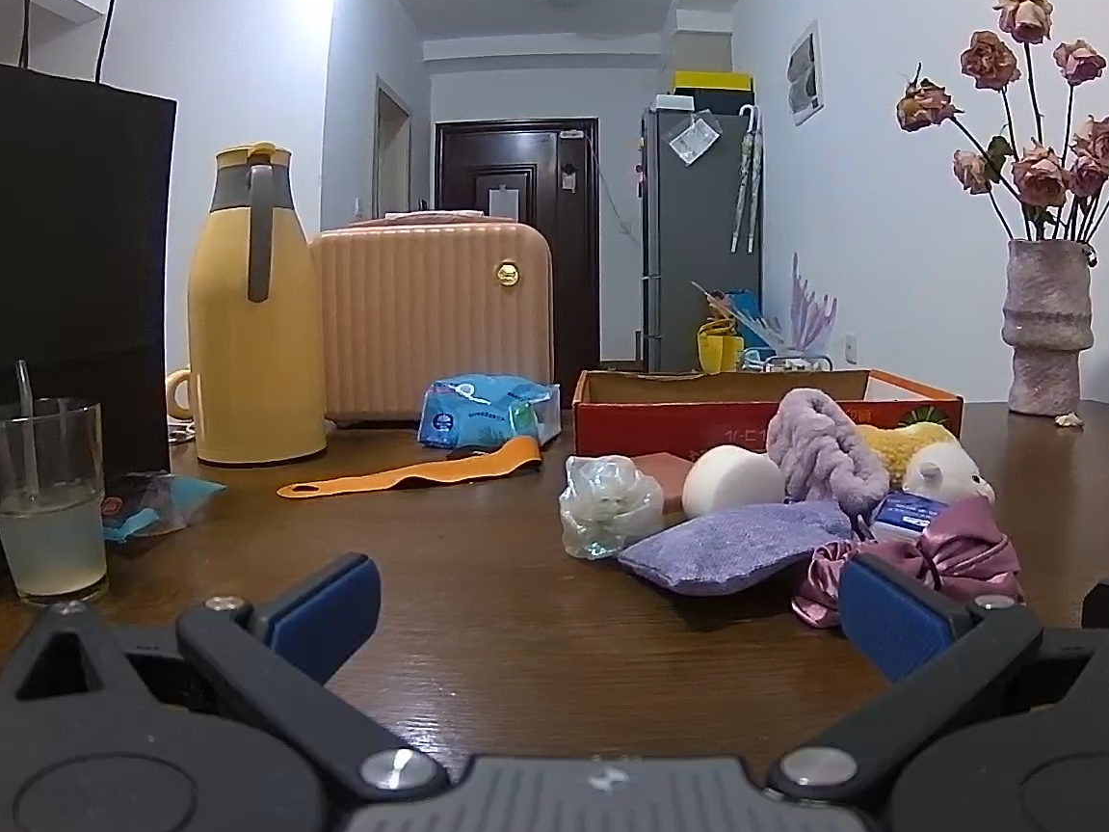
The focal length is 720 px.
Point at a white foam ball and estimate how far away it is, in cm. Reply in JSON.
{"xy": [731, 478], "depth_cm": 42.7}
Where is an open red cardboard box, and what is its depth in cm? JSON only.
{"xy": [895, 406], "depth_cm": 55.8}
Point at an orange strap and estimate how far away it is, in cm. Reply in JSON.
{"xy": [413, 473], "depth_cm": 59.5}
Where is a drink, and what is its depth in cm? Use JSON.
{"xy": [47, 502], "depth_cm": 28.6}
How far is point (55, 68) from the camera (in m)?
2.613
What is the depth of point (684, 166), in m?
3.329
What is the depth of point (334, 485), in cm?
56.4
